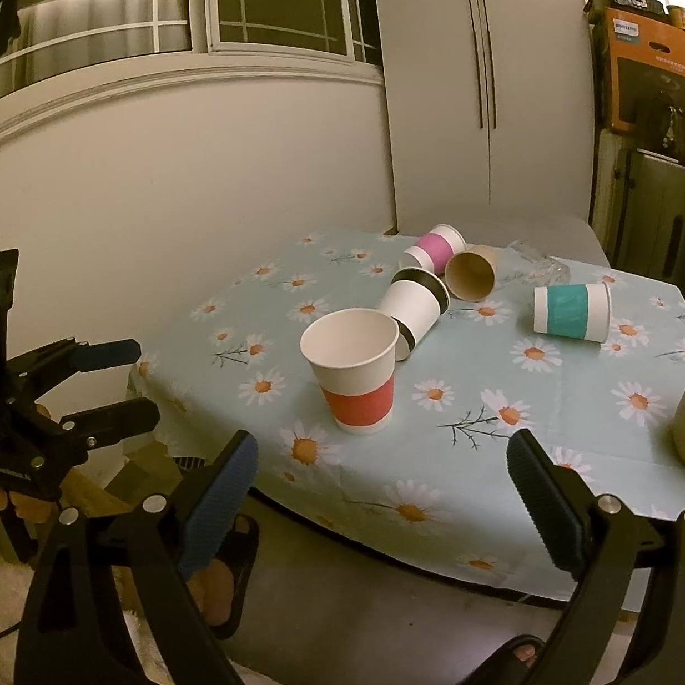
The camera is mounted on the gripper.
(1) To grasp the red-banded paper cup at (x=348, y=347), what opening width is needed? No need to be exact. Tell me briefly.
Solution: Approximately 6 cm.
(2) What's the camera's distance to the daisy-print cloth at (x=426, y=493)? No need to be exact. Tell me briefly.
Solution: Looks like 24 cm.
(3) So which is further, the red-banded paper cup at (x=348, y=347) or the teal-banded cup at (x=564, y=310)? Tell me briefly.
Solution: It would be the teal-banded cup.
